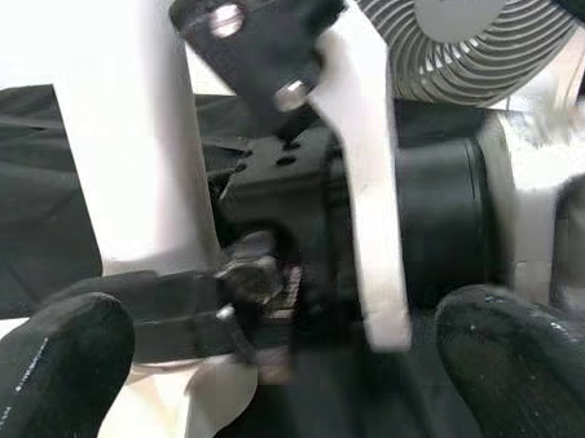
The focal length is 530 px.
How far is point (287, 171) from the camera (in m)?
0.13
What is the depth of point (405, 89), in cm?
44.8
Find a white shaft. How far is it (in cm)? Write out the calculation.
Pixel: (126, 97)
Edges: (67, 135), (195, 114)
Apparent span = √((195 - 67)² + (135 - 114)²) = 130 px
Actual span ≈ 3.4 cm
Depth = focal length × actual span / apparent span = 530 × 3.4 / 130 = 13.9 cm
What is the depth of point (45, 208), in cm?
33.6
